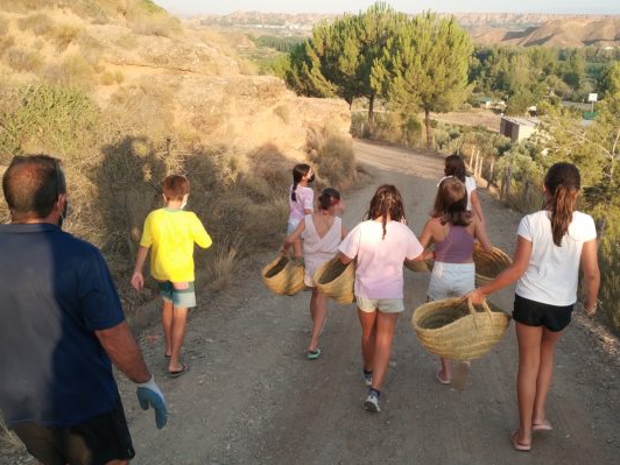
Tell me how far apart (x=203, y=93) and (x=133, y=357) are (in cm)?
1319

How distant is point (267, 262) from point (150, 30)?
1176 cm

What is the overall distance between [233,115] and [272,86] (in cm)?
207

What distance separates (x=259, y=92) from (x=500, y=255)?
12218 millimetres

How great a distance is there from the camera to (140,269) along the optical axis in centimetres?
486

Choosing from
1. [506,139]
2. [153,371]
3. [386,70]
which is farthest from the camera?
[506,139]

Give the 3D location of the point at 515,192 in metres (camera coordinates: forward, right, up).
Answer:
(15.68, 5.94, 1.15)

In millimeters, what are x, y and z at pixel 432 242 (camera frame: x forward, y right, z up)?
(4859, 1088, -92)

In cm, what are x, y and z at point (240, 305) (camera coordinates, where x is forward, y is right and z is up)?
(738, -89, -96)

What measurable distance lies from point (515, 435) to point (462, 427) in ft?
1.48

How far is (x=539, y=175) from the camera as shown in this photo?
1638cm

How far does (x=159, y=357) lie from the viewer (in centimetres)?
580

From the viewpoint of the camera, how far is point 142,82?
1503 centimetres

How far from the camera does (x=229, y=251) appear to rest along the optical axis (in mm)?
9154

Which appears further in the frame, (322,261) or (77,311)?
(322,261)

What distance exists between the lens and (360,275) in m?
4.49

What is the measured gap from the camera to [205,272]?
324 inches

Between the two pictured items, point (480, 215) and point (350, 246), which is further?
point (480, 215)

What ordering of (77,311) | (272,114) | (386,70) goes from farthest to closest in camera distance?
1. (386,70)
2. (272,114)
3. (77,311)

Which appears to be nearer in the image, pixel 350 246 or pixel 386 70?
pixel 350 246

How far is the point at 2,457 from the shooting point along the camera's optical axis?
13.5ft

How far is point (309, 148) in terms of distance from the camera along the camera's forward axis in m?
17.4

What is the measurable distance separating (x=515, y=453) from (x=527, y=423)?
0.25 meters
